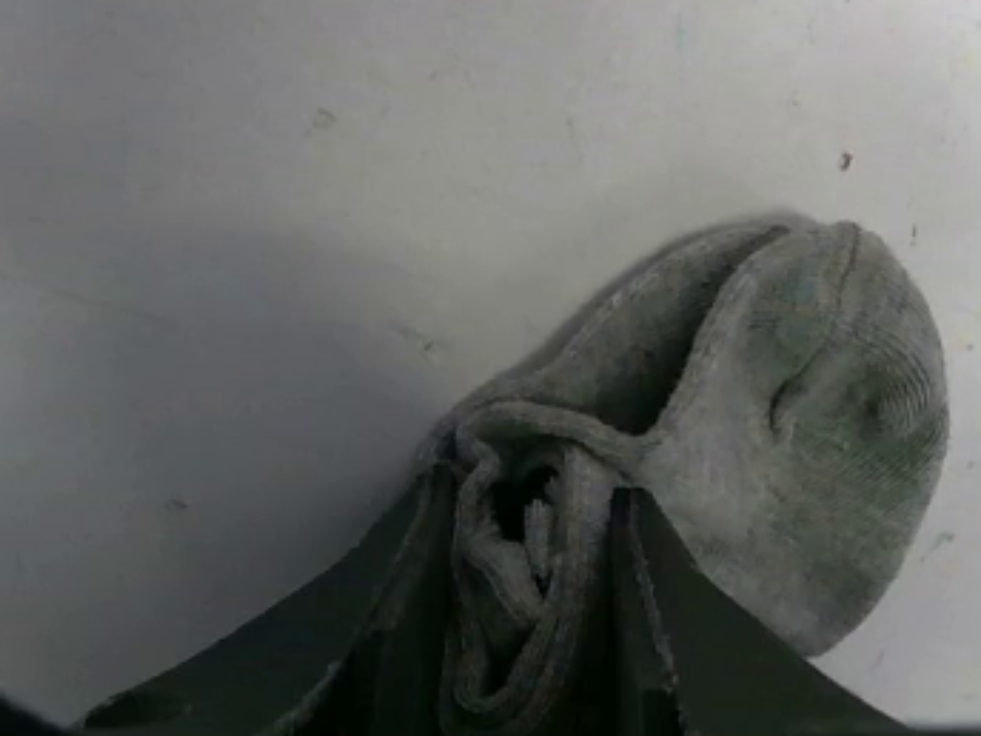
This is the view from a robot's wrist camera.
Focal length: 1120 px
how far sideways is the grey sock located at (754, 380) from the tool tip 3.1 cm to the right
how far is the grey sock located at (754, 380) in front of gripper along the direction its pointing 2.3 cm
